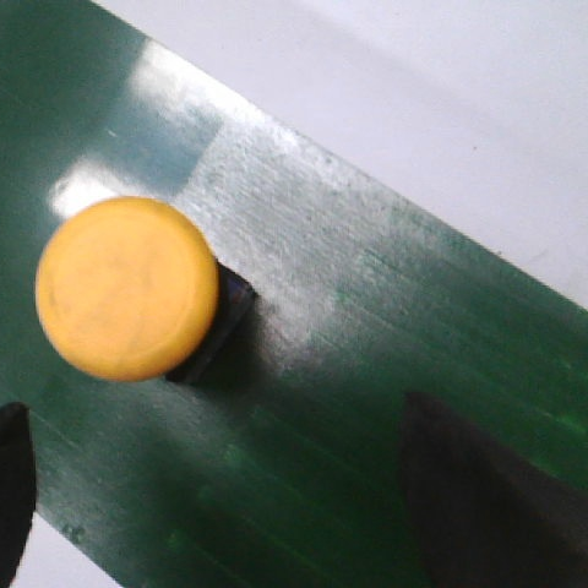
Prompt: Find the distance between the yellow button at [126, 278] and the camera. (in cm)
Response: 12.1

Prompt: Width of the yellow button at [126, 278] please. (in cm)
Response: 3.8

